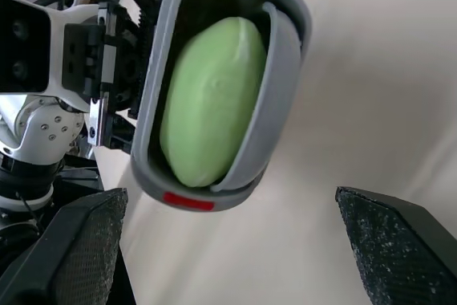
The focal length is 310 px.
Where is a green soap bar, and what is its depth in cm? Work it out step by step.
Location: (215, 85)
Endpoints: (186, 185), (234, 17)
Size in pixels = √((234 − 186)² + (185 − 17)²) = 175 px
Physical size ≈ 4.5 cm
Distance from the camera = focal length × physical size ÷ size in pixels = 310 × 4.5 ÷ 175 = 8.0 cm
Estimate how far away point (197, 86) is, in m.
0.076
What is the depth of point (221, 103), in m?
0.074
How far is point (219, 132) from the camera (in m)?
0.077
